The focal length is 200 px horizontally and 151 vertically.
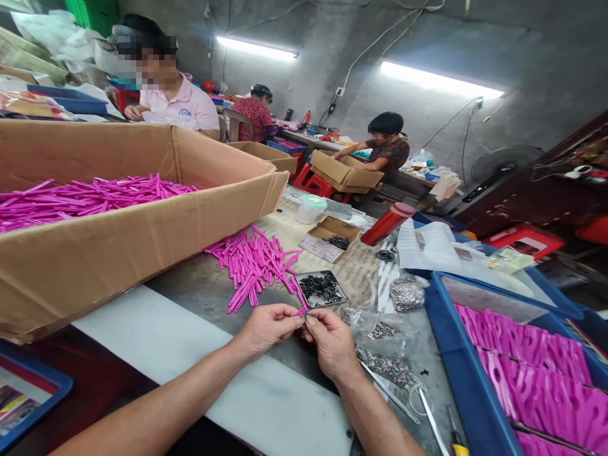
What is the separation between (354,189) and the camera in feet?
4.986

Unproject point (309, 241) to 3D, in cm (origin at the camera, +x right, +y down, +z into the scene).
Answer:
(1.3, 4.6, 51.5)

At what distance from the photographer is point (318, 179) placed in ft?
5.318

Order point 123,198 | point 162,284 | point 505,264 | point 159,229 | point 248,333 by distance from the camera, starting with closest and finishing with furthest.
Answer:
point 159,229 < point 248,333 < point 162,284 < point 123,198 < point 505,264

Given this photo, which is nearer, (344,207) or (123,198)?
(123,198)

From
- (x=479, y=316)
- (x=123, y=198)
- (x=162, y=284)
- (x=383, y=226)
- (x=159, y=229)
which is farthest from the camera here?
(x=383, y=226)

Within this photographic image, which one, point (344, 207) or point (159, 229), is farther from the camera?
point (344, 207)

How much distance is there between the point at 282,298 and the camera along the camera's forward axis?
0.390 metres

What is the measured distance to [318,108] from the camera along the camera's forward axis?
242.9 cm

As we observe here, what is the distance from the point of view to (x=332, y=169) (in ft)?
4.845

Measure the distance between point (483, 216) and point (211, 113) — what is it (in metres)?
2.797

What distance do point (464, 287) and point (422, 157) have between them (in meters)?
2.318

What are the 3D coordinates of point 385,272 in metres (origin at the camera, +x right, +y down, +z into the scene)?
(0.225, 0.166, 0.563)

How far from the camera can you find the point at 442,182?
6.442ft

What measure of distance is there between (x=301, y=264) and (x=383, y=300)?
22.0cm

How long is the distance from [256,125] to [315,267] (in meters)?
2.132

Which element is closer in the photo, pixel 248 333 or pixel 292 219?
pixel 248 333

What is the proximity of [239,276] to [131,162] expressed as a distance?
0.421 metres

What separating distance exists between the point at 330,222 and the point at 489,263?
24.03 inches

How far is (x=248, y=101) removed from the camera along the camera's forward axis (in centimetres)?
188.3

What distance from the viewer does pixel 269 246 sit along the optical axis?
48.4 cm

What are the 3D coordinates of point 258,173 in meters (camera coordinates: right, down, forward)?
(-0.102, -0.162, 0.437)

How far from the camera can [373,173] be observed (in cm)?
140.8
